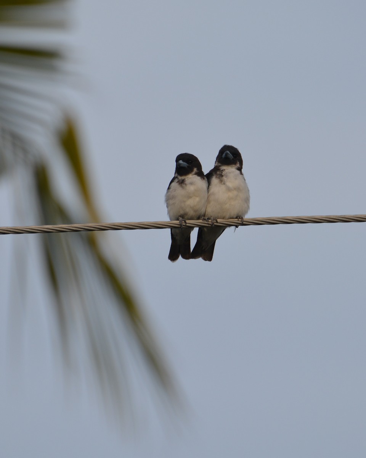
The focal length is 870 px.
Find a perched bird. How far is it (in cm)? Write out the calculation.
Position in the image: (222, 199)
Edge pixels: (204, 260), (236, 149)
Size in pixels = √((236 - 204)² + (260 - 149)²) = 116 px
Real size ≈ 17.0 cm
Depth = focal length × real size / size in pixels = 870 × 17.0 / 116 = 127.5 cm
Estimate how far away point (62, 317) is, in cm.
55.7
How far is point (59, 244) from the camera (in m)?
0.56
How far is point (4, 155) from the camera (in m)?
0.58
